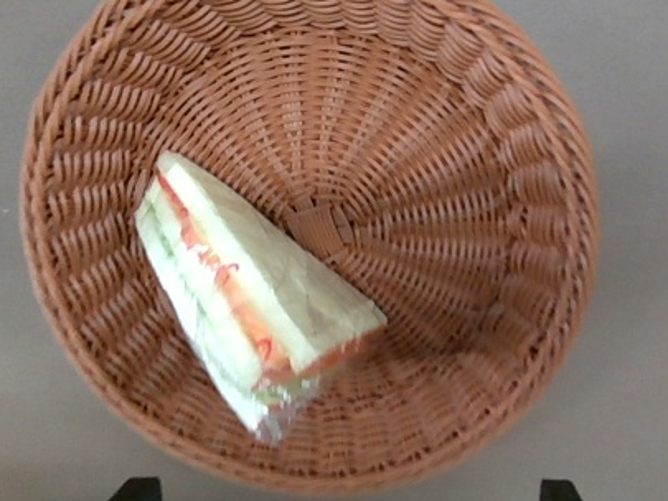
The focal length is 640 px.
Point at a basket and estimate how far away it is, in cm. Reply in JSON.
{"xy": [320, 68], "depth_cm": 33.8}
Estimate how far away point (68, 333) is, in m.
0.341
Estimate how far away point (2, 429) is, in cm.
41.9
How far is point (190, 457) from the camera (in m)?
0.369
